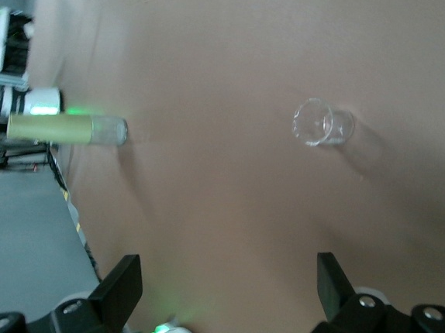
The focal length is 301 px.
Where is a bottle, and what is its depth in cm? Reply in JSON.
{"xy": [66, 128], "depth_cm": 65.3}
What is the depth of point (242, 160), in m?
0.477
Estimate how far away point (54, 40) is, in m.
1.235
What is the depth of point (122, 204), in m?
0.761
